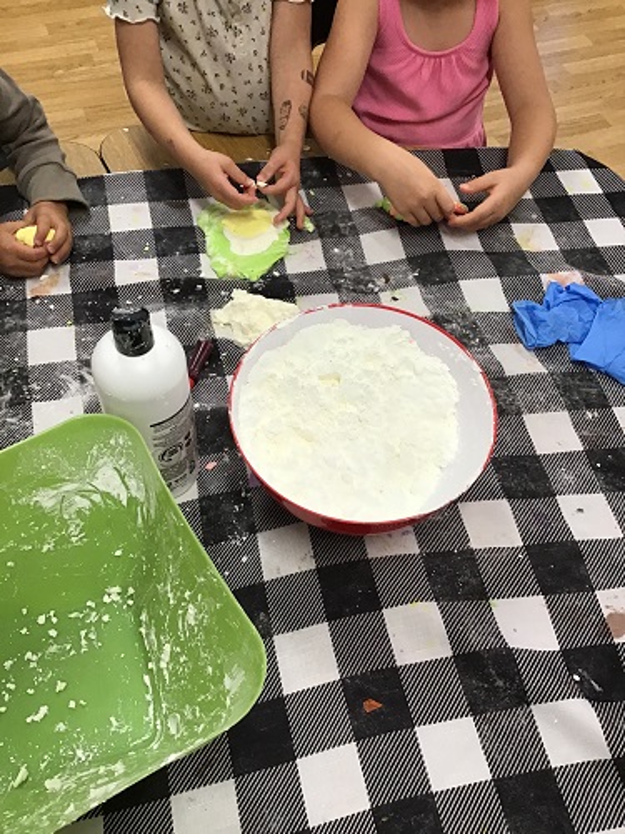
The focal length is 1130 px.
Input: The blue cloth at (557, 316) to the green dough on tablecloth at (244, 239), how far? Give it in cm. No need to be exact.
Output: My estimate is 38 centimeters.
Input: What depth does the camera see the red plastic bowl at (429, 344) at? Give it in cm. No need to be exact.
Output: Approximately 120 centimeters.
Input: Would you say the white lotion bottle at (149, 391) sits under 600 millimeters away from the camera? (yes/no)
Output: no
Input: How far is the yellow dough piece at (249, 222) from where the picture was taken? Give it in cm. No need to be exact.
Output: Looks like 139 centimeters.
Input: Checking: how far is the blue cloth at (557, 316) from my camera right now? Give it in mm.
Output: 1312 millimeters or so.
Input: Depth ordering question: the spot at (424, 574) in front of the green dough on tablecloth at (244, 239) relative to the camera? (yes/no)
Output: yes
